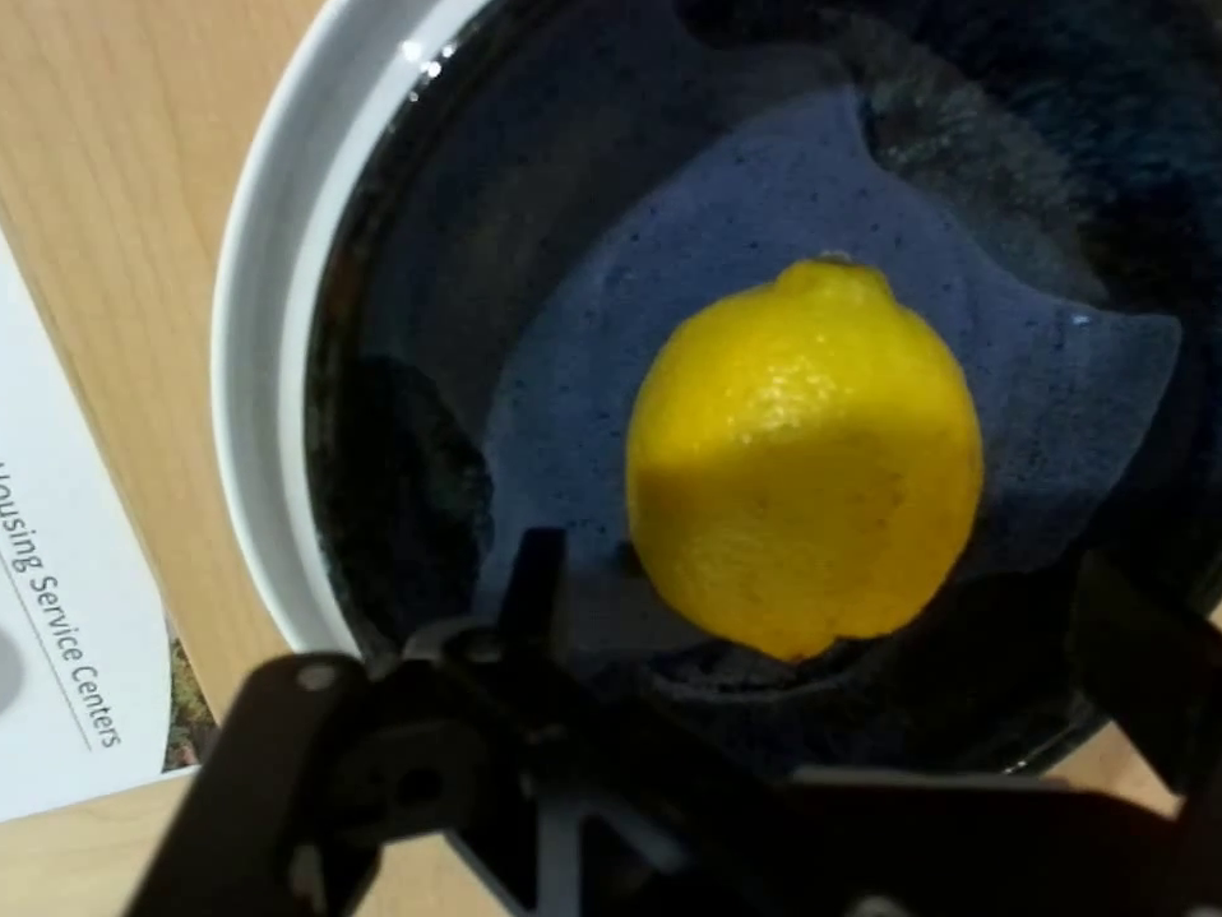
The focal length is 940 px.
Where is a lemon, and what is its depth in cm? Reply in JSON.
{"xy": [805, 449], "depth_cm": 16.7}
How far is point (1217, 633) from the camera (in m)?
0.13
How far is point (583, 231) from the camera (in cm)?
18.4
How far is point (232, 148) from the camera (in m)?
0.18
